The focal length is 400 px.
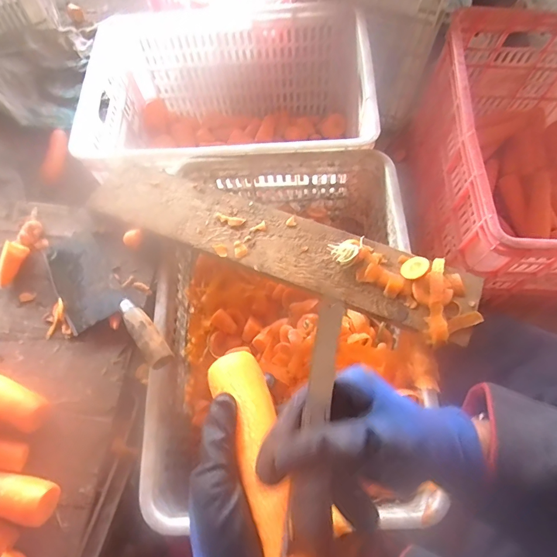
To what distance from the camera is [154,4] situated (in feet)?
2.848

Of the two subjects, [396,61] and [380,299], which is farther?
[396,61]

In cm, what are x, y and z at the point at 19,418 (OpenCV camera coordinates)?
(-29.8, 16.1, 46.0)

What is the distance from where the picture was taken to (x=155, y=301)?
0.550 m

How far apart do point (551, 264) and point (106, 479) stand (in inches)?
27.47

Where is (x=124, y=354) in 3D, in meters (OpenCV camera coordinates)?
(-0.199, 0.099, 0.517)

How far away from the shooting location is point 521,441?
0.893ft

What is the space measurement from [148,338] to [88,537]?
226 mm

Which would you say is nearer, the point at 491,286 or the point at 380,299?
the point at 380,299

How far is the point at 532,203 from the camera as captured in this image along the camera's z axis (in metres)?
0.878

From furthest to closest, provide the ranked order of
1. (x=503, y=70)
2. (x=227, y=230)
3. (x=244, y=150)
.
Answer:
(x=503, y=70) > (x=244, y=150) > (x=227, y=230)

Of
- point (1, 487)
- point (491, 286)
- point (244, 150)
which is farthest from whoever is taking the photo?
point (491, 286)

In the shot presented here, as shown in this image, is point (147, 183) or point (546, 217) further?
point (546, 217)

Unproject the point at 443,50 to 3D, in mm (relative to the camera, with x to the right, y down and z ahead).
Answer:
(303, -420, 737)

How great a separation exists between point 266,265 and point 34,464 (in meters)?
0.358

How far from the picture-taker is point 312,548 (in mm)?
672

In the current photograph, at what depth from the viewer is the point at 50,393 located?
486 millimetres

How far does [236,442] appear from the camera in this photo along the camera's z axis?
0.294m

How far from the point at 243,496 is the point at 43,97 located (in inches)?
44.94

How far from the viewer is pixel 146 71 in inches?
35.03

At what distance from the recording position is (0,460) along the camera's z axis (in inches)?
17.53

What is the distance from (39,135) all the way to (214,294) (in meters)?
0.700

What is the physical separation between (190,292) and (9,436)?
31.7 centimetres
